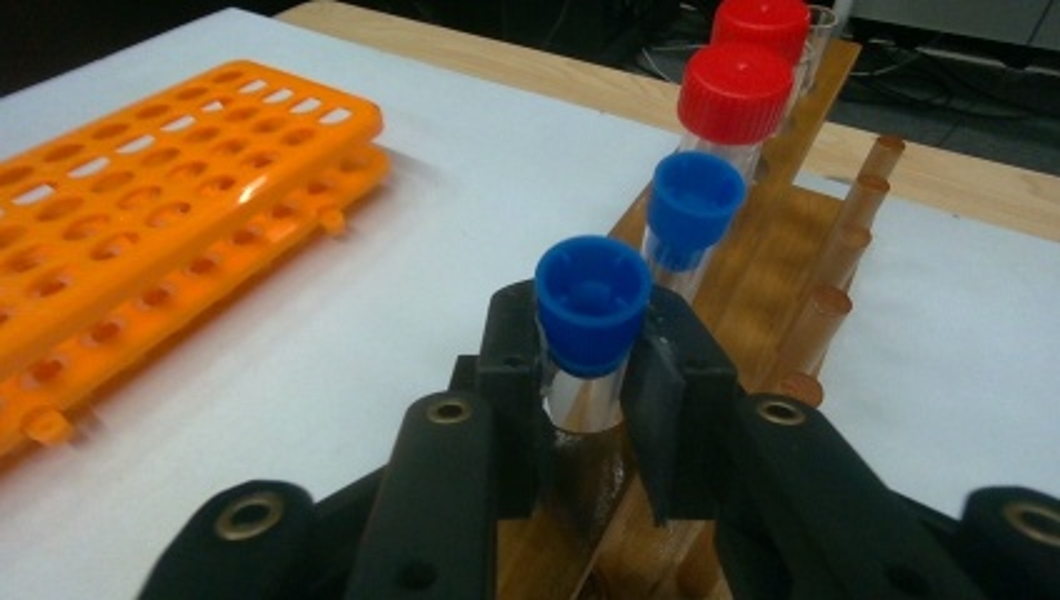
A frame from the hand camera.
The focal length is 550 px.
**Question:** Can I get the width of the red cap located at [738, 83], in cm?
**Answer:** Looks like 2.0 cm.

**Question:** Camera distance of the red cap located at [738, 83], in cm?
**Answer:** Roughly 10.3 cm from the viewpoint.

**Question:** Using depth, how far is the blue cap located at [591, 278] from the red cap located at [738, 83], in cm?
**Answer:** ~5.3 cm

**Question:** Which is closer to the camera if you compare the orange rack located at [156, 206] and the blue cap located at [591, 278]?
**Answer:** The blue cap is nearer.

